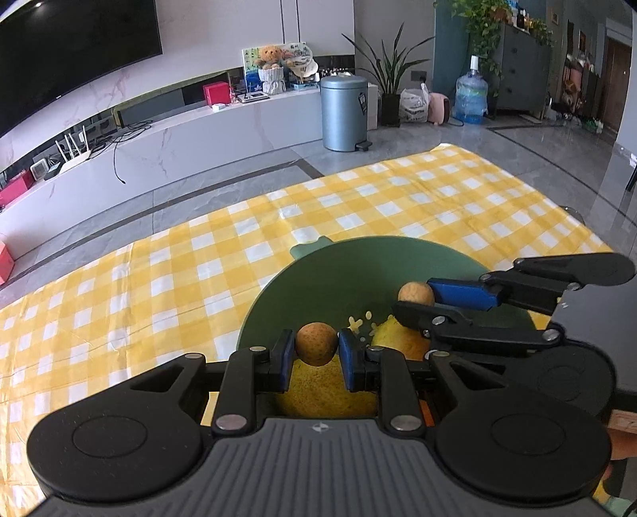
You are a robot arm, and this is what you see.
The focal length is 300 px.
From the camera's point of view, is point (387, 106) or point (229, 231) farther away? Tell me briefly.
Answer: Checking point (229, 231) against point (387, 106), the farther from the camera turns out to be point (387, 106).
Find out if point (268, 35) is farther than 300 cm from the camera
Answer: No.
camera-to-point (530, 119) minus camera-to-point (99, 130)? Roughly is fine. Tell me briefly.
Answer: Behind point (99, 130), at a greater camera distance, sits point (530, 119), by 118 cm.
